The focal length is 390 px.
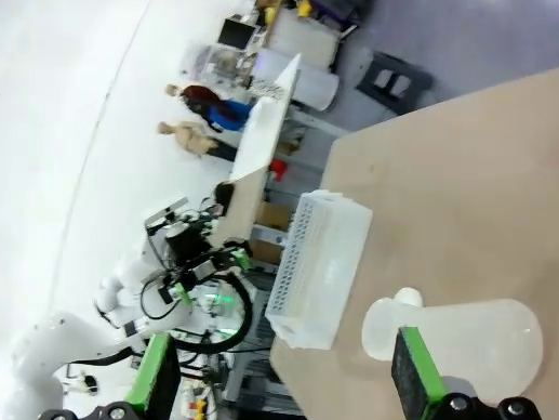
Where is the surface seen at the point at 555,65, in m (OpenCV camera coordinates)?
(1.140, -0.613, 1.265)

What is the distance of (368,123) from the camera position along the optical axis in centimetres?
282.6

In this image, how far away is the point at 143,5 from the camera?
12.973 feet

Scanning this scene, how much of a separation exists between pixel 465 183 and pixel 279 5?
3.493 m

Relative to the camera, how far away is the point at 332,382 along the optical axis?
63.0cm

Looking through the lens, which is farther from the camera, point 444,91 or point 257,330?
point 444,91

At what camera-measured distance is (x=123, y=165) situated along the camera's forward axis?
403.6cm

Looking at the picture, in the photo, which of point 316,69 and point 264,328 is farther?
point 316,69

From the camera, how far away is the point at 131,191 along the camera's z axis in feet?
13.402

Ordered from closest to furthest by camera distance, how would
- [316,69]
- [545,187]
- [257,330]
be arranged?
[545,187] < [257,330] < [316,69]

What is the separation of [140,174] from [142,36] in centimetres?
159.8

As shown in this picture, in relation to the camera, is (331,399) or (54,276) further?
(54,276)

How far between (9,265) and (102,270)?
1130 millimetres

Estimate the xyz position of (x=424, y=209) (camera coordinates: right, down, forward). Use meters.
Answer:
(0.212, -0.002, 0.548)

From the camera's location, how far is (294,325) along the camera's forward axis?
790 millimetres

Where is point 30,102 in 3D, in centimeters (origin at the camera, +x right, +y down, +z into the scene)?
(-273.8, -122.6, 362.7)

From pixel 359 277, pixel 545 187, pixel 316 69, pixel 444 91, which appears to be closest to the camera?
pixel 545 187

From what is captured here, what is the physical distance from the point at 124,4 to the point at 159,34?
0.586 m

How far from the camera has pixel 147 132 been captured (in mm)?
4096

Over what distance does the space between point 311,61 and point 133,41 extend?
204.3 centimetres

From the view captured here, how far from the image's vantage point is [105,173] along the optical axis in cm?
397.3

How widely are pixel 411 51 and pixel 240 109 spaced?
1.855m

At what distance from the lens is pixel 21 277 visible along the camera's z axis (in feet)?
12.134
